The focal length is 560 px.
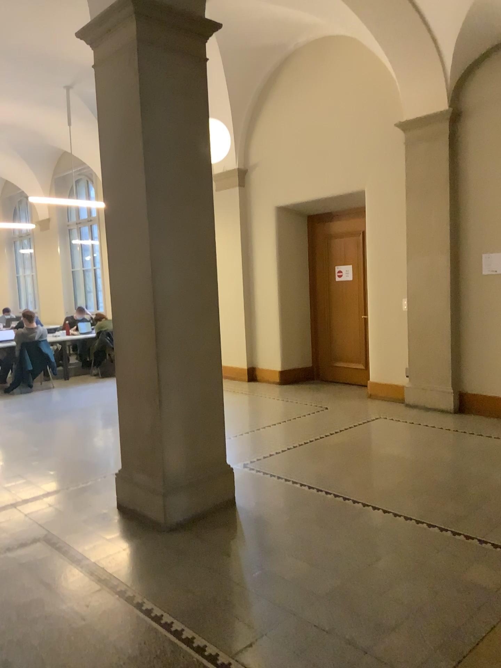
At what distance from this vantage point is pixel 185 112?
361 cm

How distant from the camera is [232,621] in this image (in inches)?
103

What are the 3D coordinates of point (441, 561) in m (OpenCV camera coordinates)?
(1.05, 1.28, 3.06)

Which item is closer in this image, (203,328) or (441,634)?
(441,634)

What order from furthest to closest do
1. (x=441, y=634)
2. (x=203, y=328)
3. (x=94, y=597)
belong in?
(x=203, y=328) → (x=94, y=597) → (x=441, y=634)

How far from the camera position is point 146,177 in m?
3.44

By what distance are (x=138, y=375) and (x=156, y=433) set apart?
15.5 inches

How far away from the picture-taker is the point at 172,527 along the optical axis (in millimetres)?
3609

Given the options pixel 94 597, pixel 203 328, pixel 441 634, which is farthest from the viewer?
pixel 203 328

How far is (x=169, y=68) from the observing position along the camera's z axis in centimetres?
352

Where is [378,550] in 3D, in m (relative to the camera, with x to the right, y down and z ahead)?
(0.74, 1.29, 3.21)

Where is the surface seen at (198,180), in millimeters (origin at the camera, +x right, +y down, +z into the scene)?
(-336, -964, 3672)

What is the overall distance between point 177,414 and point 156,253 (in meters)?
1.06

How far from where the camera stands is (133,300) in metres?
3.59

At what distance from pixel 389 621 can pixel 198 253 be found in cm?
237

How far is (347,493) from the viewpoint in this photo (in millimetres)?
4098

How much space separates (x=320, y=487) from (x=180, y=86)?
301 cm

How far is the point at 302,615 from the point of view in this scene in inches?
103

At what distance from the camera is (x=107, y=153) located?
370cm

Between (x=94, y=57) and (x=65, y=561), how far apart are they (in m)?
3.22

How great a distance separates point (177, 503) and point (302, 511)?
0.86m

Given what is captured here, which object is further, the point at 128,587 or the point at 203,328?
the point at 203,328

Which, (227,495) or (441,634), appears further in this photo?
(227,495)
